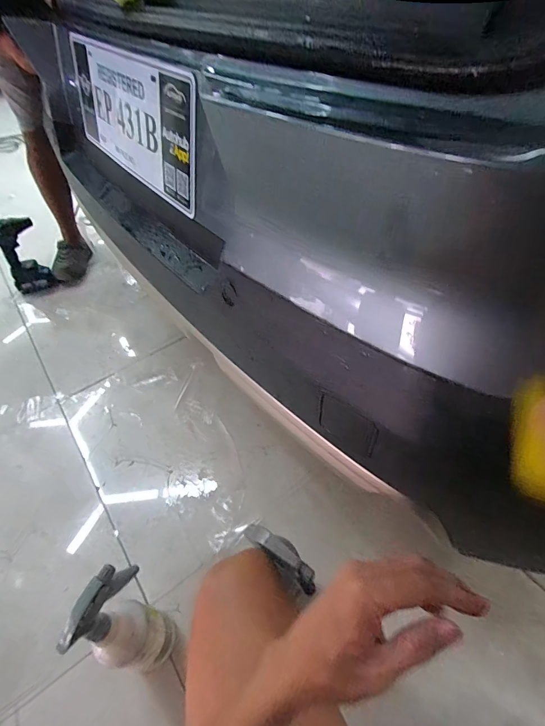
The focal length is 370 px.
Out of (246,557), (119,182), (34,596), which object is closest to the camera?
(246,557)

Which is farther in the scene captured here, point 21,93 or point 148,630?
point 21,93

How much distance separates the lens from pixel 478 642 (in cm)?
63.1

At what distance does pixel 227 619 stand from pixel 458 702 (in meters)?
0.45

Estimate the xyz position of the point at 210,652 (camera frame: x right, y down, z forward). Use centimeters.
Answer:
(-7.1, 33.1, 42.4)

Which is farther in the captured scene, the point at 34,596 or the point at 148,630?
the point at 34,596

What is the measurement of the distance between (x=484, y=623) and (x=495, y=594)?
5.0 centimetres

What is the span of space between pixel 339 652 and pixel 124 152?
0.63 metres

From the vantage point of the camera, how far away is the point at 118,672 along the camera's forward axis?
66.7 centimetres

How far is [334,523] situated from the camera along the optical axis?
31.04 inches

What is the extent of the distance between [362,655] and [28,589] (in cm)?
81.0

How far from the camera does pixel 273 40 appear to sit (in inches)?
11.62

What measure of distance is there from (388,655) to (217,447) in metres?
0.72

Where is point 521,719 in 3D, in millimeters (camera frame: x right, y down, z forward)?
(396, 567, 588)

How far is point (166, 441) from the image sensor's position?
0.94 meters

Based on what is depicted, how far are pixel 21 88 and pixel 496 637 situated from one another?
1.76 metres

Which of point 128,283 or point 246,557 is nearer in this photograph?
point 246,557

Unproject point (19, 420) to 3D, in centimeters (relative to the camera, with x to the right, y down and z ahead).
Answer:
(-70.3, 16.0, 102.9)

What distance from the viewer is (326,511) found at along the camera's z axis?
805 mm

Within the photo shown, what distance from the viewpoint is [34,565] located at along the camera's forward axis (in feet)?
2.54

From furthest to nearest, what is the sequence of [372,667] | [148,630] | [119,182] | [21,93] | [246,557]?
[21,93]
[119,182]
[148,630]
[246,557]
[372,667]

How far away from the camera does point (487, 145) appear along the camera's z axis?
0.816 feet

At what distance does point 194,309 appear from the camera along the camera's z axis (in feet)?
1.61
